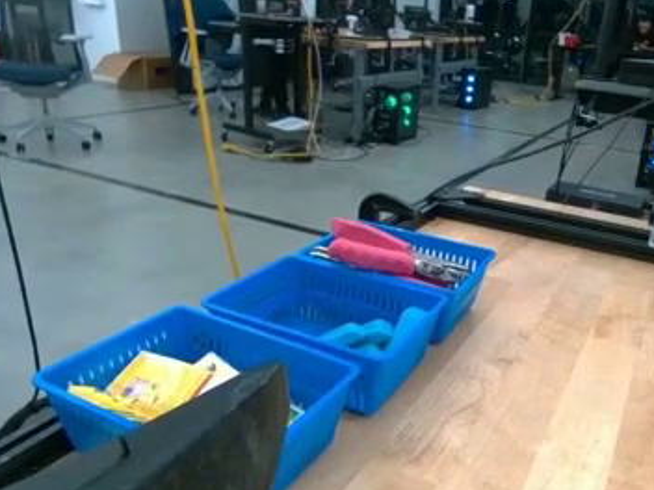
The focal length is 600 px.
Estimate how far from the lens pixel 595,283 is. -> ~0.63 metres
Estimate how far from the lens pixel 378,2 is. -> ~4.75 metres
Estimate how far from the lens pixel 292,49 is. -> ~4.87 metres
